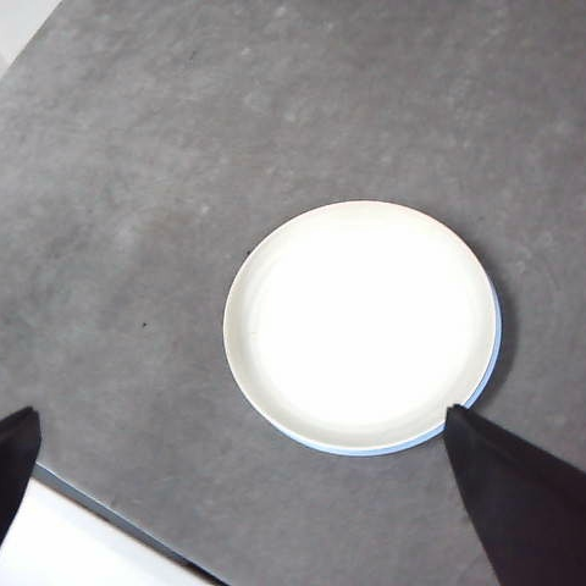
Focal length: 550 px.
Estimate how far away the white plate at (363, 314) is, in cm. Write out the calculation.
Real size ≈ 20.2 cm
Edges: (262, 414), (460, 239)
Apparent size = √((460 − 262)² + (414 − 239)²) = 264 px
Depth = focal length × real size ÷ apparent size = 550 × 20.2 ÷ 264 = 42.1 cm
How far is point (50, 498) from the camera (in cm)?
47.5
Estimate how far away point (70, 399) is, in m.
0.514
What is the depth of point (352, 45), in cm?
59.0
